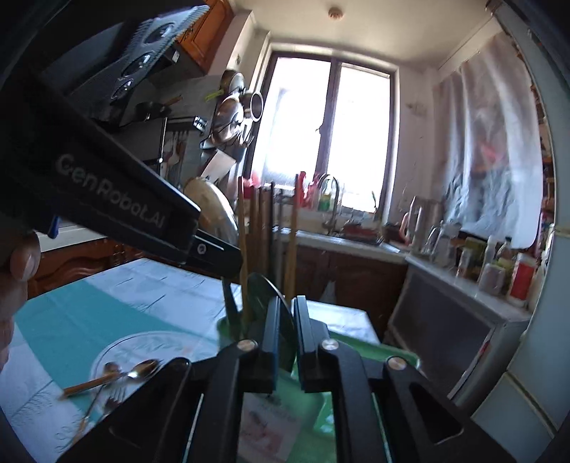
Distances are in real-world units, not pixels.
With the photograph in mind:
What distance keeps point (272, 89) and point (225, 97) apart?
0.720 metres

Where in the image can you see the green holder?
[320, 402]

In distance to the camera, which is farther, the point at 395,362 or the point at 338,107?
the point at 338,107

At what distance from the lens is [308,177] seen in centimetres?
158.0

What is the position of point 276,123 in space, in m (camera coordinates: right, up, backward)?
(-0.072, 0.997, -1.570)

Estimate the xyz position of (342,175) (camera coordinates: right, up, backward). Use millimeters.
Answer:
(436, 537, -1562)

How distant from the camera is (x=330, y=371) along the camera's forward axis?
6.6cm

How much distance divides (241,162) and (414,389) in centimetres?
153.8

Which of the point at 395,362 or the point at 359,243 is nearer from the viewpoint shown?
the point at 395,362

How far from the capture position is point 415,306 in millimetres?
754

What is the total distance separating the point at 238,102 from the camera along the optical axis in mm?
1094

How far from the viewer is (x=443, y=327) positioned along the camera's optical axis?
534 mm

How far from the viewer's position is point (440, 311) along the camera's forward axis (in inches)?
22.66

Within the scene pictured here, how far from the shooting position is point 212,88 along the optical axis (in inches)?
39.69

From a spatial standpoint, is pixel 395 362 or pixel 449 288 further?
pixel 449 288

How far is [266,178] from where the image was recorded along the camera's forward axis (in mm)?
1635

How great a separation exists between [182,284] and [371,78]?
2.107m

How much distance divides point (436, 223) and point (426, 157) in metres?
0.731
